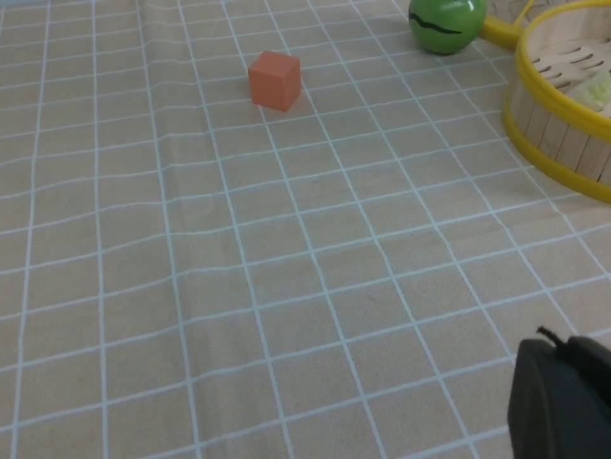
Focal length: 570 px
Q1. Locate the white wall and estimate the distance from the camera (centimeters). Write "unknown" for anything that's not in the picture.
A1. unknown

Q2. From this vantage point, how far off is the steamer (centimeters)? Digits only. Write "unknown" for anything that's not in the picture.
A2. 42.2

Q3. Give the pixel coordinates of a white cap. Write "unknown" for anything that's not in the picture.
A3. unknown

